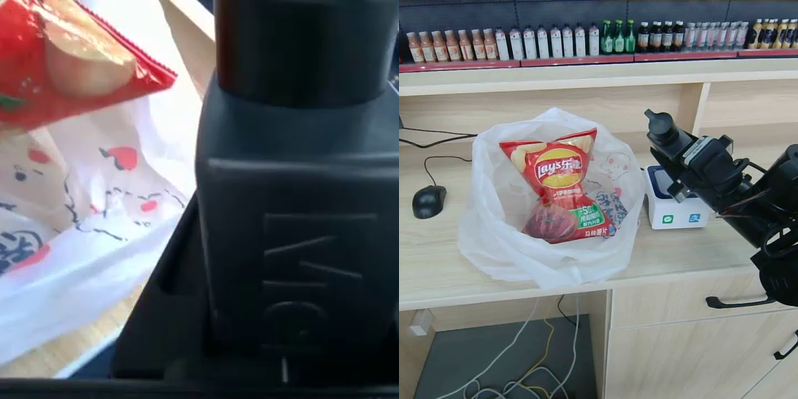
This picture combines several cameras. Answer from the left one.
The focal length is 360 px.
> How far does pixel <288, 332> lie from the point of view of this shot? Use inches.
2.7 in
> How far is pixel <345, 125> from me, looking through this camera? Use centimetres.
5.2 cm
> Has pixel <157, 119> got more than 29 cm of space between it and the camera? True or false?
false
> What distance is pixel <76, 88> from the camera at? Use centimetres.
18.7 cm
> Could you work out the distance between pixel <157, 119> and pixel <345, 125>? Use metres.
0.192 m
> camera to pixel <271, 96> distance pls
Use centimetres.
5.6 cm
